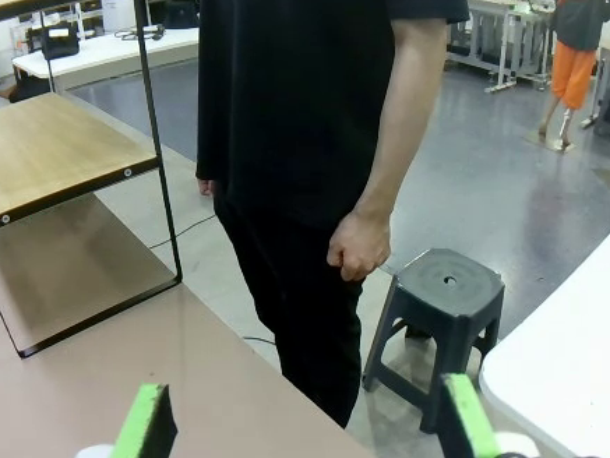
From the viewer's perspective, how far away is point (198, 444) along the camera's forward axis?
39.1cm

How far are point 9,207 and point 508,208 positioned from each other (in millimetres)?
2485

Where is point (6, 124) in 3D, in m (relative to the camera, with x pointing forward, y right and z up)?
(0.619, -0.424, 0.151)

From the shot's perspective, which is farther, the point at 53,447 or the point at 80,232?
the point at 80,232

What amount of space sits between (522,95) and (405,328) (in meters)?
3.45

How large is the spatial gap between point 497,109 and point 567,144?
2.617 feet

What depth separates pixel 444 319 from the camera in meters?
1.20

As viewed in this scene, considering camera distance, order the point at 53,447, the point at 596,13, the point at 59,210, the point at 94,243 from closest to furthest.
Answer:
the point at 53,447 → the point at 94,243 → the point at 59,210 → the point at 596,13

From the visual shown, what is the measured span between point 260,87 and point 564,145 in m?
3.17

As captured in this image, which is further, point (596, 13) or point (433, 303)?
point (596, 13)

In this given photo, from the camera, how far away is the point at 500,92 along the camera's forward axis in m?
4.25

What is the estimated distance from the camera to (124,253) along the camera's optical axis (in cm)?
63.5

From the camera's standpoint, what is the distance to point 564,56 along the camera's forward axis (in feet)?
9.66

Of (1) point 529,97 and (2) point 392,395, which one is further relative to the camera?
(1) point 529,97

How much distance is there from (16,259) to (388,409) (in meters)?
1.13

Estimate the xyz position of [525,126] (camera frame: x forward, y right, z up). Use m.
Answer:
(3.538, 1.688, 0.783)

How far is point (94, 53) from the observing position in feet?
5.93

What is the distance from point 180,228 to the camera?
230.7 cm

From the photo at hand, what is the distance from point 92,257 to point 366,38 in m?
0.45

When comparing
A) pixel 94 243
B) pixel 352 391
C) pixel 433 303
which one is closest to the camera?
pixel 94 243

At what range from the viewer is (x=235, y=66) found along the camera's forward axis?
0.67 meters

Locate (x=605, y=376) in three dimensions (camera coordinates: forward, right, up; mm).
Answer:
(439, 312, -149)

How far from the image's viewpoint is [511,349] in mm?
480
